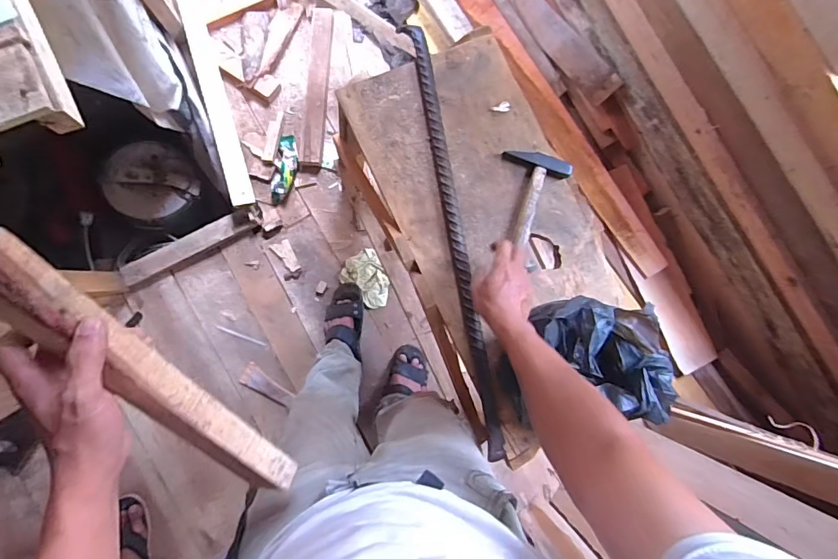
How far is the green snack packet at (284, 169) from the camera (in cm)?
134.8
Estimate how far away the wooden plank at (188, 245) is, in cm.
125.3
